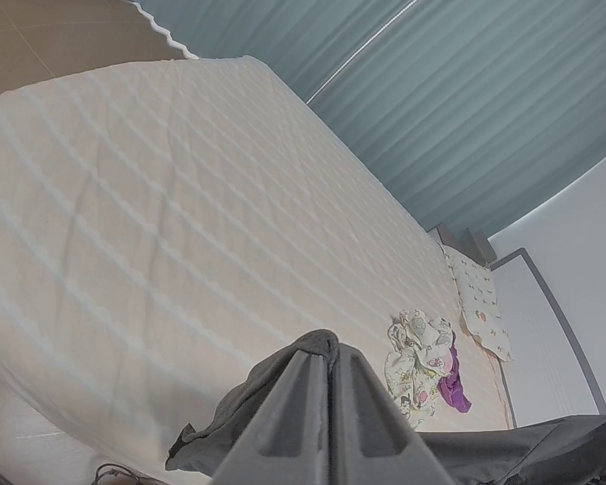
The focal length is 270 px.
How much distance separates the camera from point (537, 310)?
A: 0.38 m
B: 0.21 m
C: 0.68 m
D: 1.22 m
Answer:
D
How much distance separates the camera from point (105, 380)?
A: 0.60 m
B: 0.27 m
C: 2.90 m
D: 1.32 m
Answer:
B
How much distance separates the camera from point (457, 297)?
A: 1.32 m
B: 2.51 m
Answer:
A
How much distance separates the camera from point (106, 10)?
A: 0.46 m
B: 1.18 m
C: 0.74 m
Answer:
B
